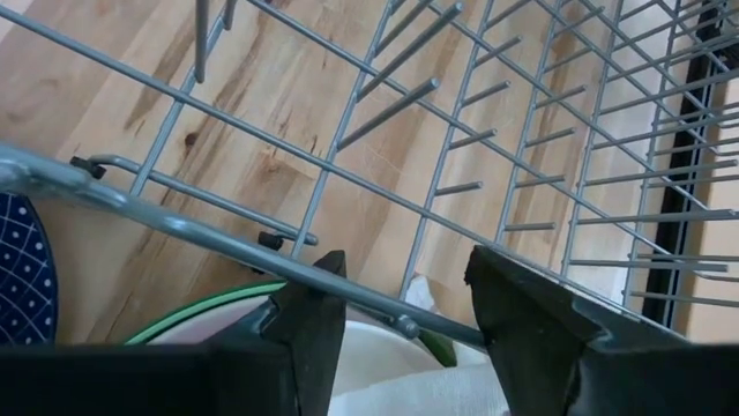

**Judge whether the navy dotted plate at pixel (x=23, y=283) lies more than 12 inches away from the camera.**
No

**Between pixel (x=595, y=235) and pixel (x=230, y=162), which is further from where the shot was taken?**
Pixel (x=595, y=235)

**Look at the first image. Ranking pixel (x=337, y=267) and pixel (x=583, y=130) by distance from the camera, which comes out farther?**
Pixel (x=583, y=130)

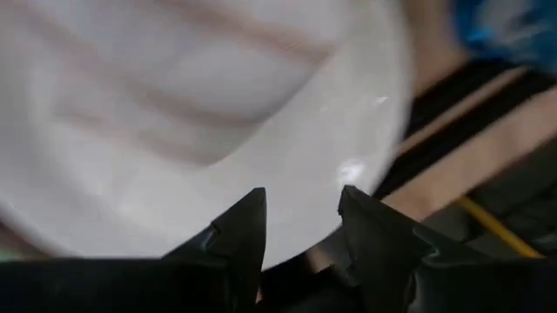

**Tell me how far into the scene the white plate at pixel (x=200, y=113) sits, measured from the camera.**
8.5 inches

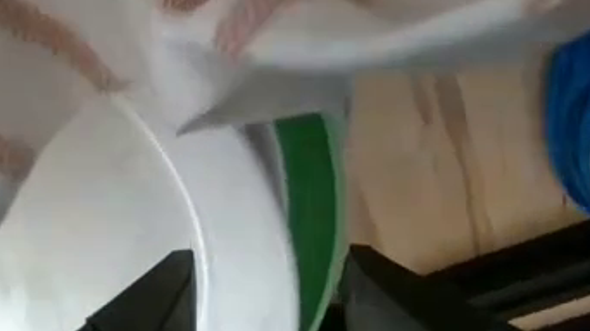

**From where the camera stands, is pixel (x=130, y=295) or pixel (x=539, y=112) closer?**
Pixel (x=130, y=295)

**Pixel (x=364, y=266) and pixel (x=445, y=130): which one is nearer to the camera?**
Pixel (x=364, y=266)

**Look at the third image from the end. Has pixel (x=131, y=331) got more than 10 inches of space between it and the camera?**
No

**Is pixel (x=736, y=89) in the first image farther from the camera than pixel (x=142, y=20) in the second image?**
Yes

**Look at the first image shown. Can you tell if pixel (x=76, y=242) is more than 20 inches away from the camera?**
No

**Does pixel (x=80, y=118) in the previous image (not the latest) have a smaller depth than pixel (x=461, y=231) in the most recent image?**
Yes

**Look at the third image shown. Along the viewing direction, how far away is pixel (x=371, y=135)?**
8.4 inches

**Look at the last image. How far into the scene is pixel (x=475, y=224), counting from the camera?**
9.2 inches

